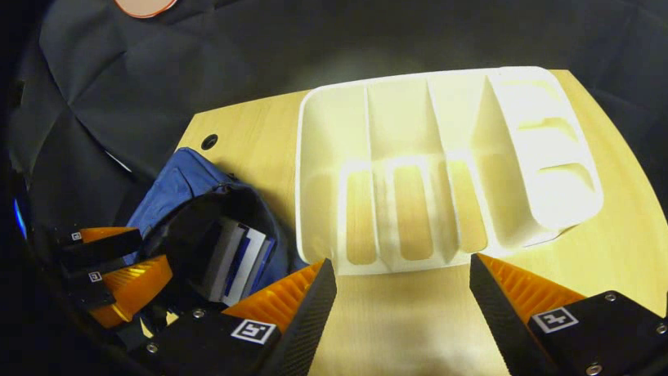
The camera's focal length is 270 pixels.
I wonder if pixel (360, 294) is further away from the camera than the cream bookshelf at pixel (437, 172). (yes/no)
No.
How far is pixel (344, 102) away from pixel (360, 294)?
12.3 inches.
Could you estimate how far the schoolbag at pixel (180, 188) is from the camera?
16.7 inches.
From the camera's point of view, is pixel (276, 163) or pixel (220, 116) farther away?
Pixel (220, 116).
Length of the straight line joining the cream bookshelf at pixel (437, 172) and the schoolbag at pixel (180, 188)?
18.0 inches.
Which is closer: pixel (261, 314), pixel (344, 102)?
Pixel (261, 314).
